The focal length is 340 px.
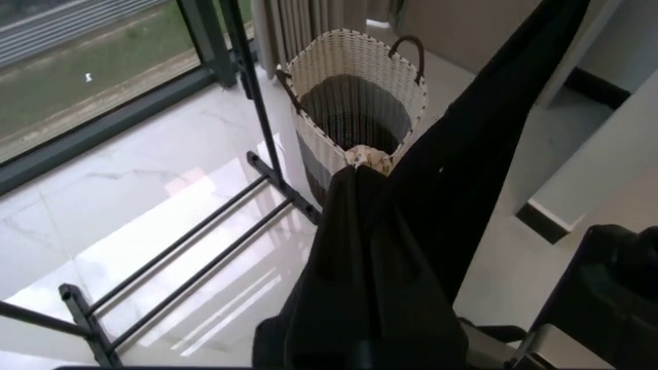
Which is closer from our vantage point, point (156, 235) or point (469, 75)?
point (156, 235)

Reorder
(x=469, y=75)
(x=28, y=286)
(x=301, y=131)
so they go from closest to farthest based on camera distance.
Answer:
(x=301, y=131) → (x=28, y=286) → (x=469, y=75)

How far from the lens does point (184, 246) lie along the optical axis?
1.120 m

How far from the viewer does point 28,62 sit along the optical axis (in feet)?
3.722

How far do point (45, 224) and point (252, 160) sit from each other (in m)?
0.743

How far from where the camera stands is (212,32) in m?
1.351

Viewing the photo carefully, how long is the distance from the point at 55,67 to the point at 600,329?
5.415ft

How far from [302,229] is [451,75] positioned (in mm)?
1050

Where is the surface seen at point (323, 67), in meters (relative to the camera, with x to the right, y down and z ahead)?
(-0.003, -0.396, 1.094)

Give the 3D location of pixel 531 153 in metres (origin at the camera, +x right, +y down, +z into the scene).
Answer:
(0.811, -0.140, 1.310)

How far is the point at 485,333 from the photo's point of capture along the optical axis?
0.739 m

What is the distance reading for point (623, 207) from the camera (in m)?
1.173

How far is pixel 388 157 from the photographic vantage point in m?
0.743

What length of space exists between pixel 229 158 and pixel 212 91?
0.418 meters

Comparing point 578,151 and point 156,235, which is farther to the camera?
point 156,235

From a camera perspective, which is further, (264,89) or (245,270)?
(264,89)

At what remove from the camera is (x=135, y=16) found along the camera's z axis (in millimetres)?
1270

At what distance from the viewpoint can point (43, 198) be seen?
123.2 centimetres

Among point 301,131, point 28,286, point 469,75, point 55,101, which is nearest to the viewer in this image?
point 301,131

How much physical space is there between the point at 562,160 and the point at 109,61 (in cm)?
179.3

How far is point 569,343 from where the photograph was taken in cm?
45.0

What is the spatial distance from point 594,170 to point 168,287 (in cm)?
126.5

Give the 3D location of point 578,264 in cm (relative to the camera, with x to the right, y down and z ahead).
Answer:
(39.4, 11.7, 51.7)
